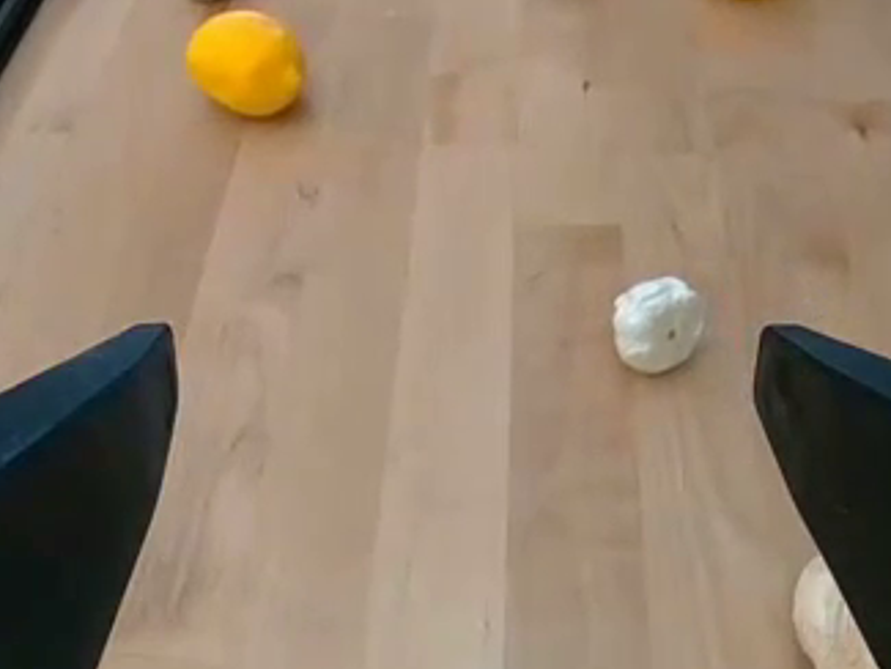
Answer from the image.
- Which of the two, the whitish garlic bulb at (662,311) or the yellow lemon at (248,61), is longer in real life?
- the yellow lemon
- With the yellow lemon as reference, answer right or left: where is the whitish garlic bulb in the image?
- right
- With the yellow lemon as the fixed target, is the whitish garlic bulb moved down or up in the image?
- up
